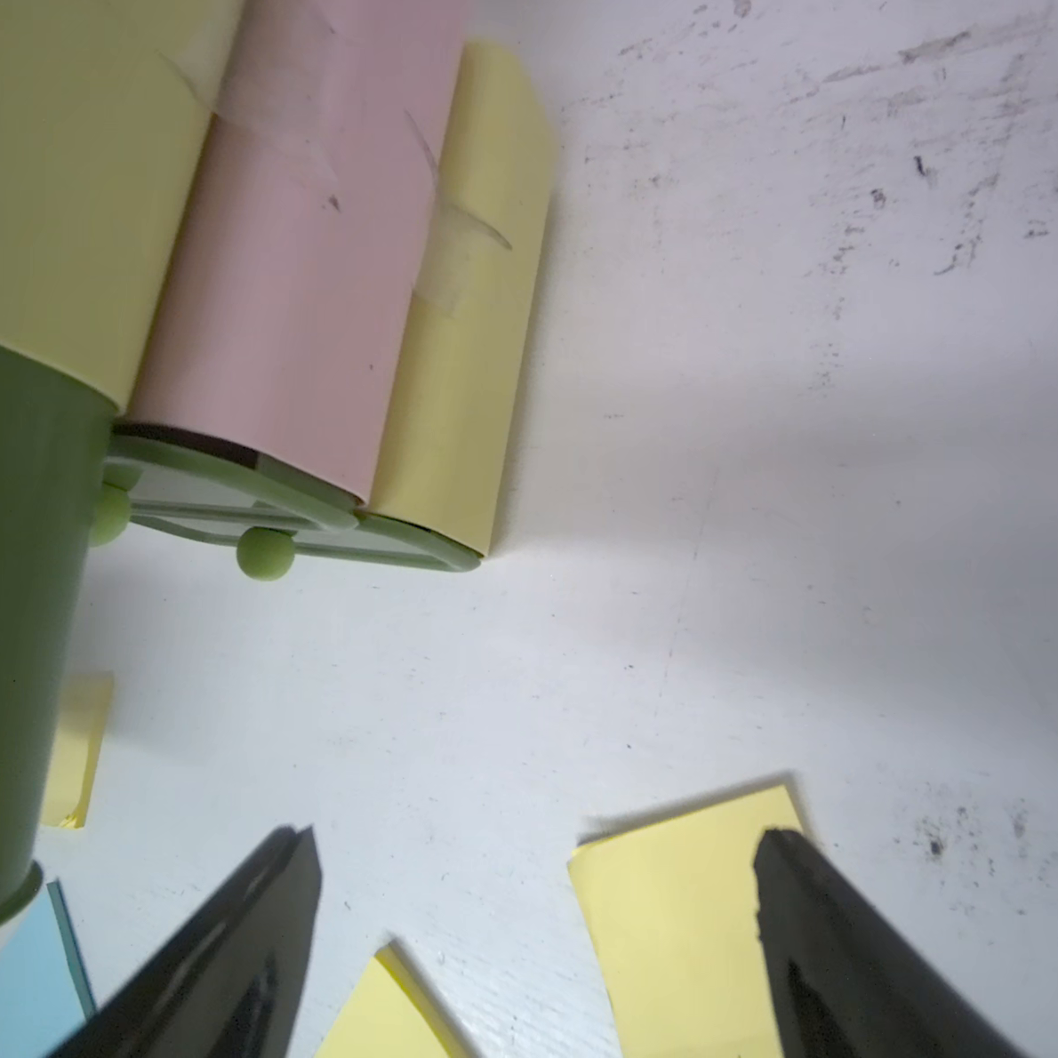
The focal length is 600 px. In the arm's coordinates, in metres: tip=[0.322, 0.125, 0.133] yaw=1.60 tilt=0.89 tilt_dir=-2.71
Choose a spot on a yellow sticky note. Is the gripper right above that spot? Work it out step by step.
Yellow sticky note: at (668, 893)
Going straight down, the gripper lands at: (687, 800)
Error right in the picture: about -0.008 m
Error up in the picture: about -0.026 m
Picture right, in the arm's axes = (cos(yaw), sin(yaw)) = (cos(1.60), sin(1.60)) = (-0.029, 1.000)
Picture up, in the arm's axes = (-sin(yaw), cos(yaw)) = (-1.000, -0.029)
Move = error right * picture right + error up * picture up = -0.008 * (-0.029, 1.000) + (-0.026) * (-1.000, -0.029) = (0.026, -0.007) m
Goal = tip + move = (0.322, 0.125) + (0.026, -0.007) = (0.348, 0.118) m
Length of the move = sqrt(0.026^2 + (-0.007)^2) = 0.027 m
Lined up (within 0.02 m)? 0.027 >= 0.02, so no
